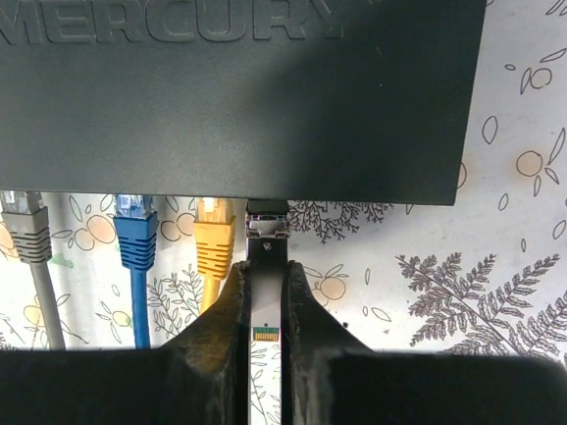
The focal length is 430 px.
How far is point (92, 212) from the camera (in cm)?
16.7
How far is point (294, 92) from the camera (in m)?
0.105
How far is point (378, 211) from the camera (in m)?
0.150
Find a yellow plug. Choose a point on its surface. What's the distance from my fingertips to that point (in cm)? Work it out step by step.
Where the fingertips would meet: pixel (267, 271), depth ≈ 14.9 cm
Yellow plug: pixel (215, 208), depth ≈ 13.9 cm
Forward = object depth − fingertip depth = 13.9 − 14.9 = -1.0 cm
Right of the fingertips ≈ -1.7 cm
Down from the fingertips ≈ -2.2 cm
Total distance = √(forward² + right² + down²) = √((-1.0)² + (-1.7)² + (-2.2)²) = 3.0 cm
